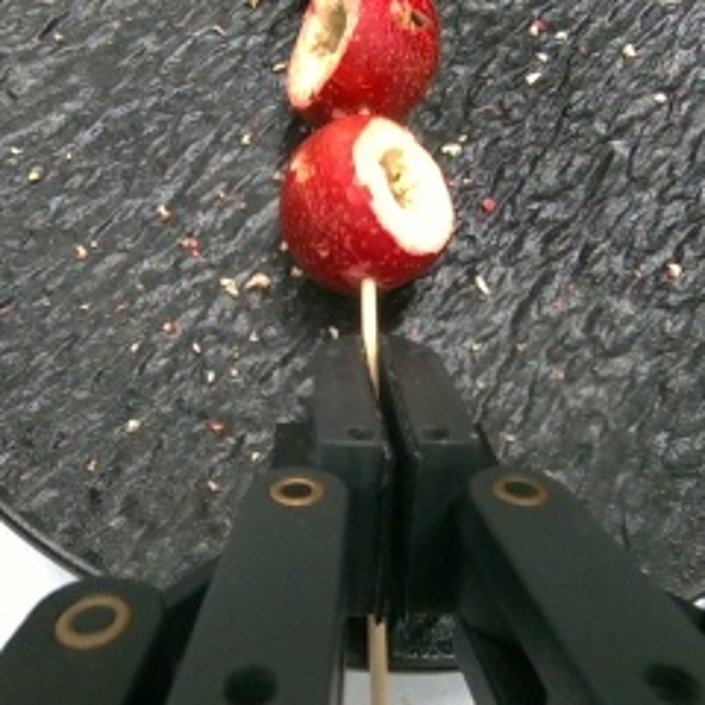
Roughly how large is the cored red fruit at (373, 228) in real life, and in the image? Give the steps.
Physical span ≈ 2.5 cm
Opposite edges: (324, 129), (401, 284)
Span in pixels = √((401 − 324)² + (284 − 129)²) = 173 px
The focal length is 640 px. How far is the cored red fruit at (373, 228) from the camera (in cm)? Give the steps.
Depth = focal length × physical span / span in pixels = 640 × 2.5 / 173 = 9.2 cm
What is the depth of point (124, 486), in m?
0.101
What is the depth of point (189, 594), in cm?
6.6
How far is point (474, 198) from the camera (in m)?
0.134
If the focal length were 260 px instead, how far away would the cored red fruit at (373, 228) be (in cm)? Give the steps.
Depth = focal length × physical span / span in pixels = 260 × 2.5 / 173 = 3.8 cm
